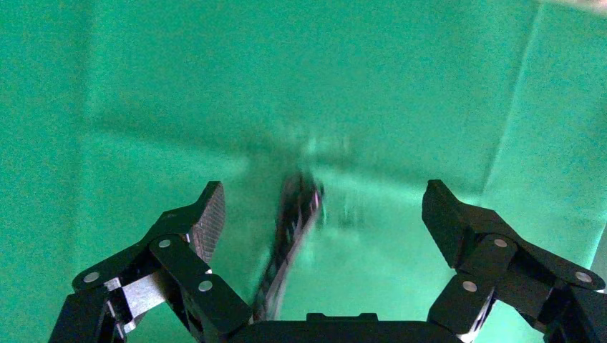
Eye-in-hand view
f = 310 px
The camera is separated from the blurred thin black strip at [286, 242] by 0.261 meters.
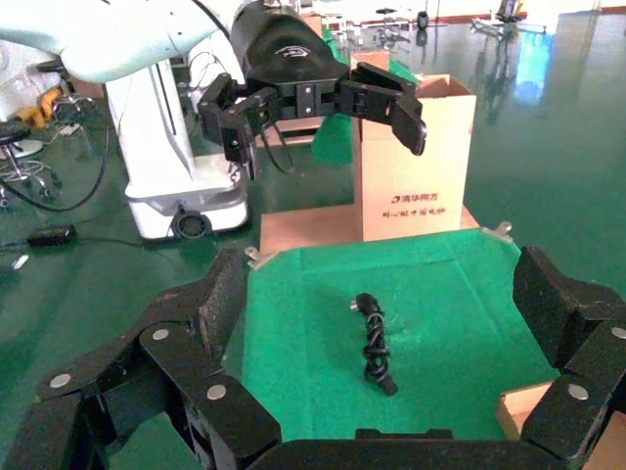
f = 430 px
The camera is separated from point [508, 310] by 0.765 meters.
